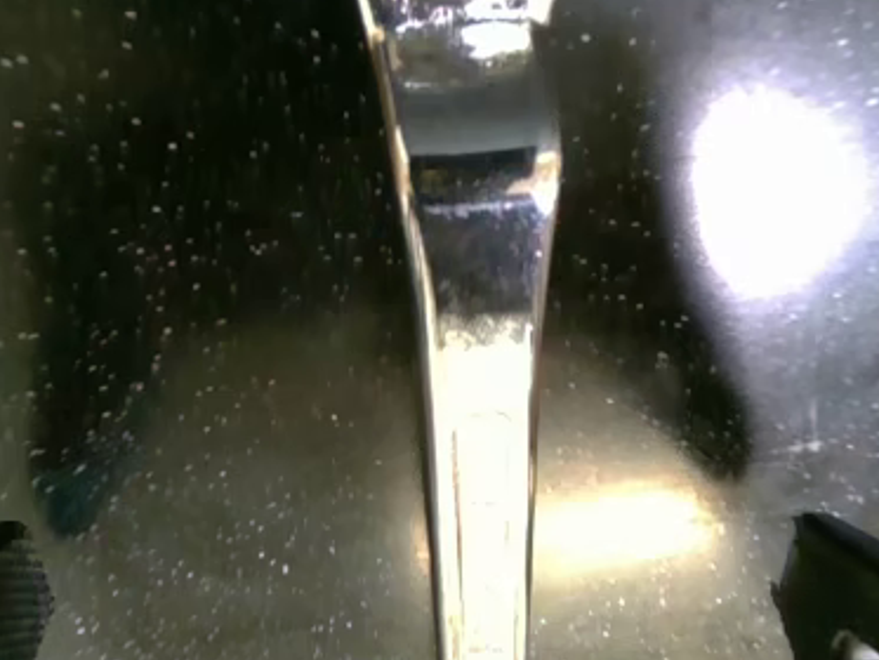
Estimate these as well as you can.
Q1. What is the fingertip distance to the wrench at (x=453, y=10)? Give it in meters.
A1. 0.067

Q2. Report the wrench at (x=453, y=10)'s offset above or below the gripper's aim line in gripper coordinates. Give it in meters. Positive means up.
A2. 0.066

